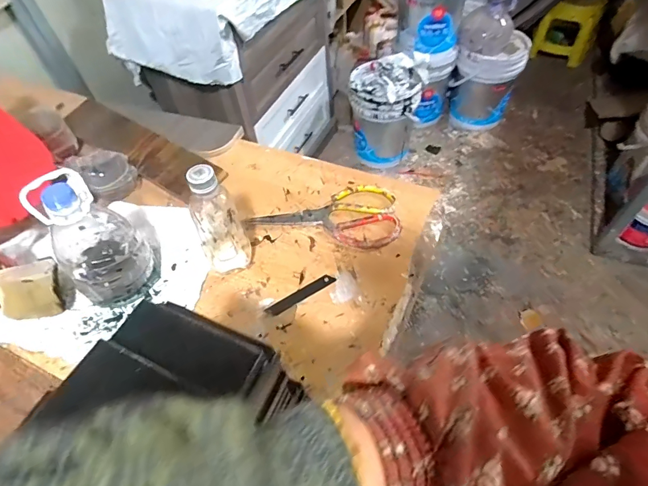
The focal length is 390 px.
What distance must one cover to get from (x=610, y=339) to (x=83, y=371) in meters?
1.473

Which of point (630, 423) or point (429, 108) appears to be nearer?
point (630, 423)

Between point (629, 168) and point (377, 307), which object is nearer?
point (377, 307)

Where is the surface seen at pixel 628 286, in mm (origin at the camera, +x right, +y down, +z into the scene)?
(1039, 149, 1324)

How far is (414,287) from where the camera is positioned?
1.694ft

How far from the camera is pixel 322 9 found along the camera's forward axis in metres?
1.544

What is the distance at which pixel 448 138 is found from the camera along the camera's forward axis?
73.73 inches

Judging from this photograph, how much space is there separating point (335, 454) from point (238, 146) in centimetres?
60.4

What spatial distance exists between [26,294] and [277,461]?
18.41 inches

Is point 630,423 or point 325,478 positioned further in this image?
point 630,423

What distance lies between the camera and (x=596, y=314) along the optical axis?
50.65 inches

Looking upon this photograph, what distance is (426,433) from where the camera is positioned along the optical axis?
171mm

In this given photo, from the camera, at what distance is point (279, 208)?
23.71 inches

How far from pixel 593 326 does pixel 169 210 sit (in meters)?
1.345

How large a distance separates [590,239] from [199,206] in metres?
1.470

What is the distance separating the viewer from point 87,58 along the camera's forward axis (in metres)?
1.244

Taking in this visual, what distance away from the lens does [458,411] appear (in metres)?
0.173

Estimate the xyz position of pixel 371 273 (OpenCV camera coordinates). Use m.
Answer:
(0.064, 0.041, 0.526)

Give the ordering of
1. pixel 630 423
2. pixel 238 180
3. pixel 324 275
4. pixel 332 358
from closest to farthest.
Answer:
1. pixel 630 423
2. pixel 332 358
3. pixel 324 275
4. pixel 238 180

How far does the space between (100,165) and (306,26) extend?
43.78 inches

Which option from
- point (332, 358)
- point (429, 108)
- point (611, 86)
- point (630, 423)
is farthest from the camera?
point (611, 86)

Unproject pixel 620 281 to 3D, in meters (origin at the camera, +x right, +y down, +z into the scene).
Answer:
(1.025, 0.135, 1.341)

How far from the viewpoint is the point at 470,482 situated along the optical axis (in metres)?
0.171
